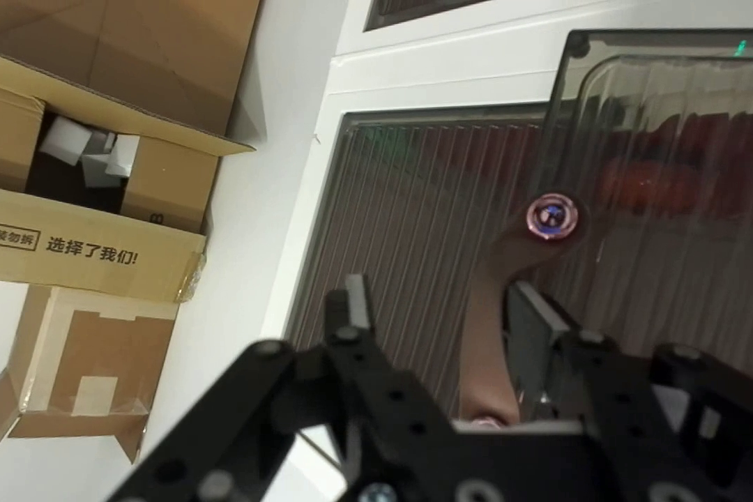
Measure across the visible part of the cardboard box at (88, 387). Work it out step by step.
Physical size ≈ 35.6 cm
Edges: (0, 375), (153, 397)
Size in the image = √((153 − 0)² + (397 − 375)²) = 155 px
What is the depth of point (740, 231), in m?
0.173
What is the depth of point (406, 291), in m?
0.284
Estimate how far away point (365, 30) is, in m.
0.334
